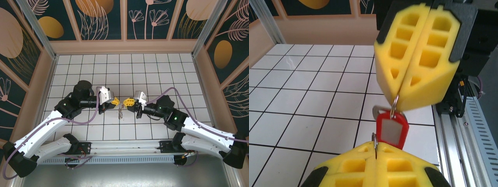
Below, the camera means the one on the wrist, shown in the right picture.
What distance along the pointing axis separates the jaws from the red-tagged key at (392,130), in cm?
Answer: Roughly 1.2 cm.
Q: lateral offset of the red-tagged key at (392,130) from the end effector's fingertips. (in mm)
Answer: Right 11 mm.
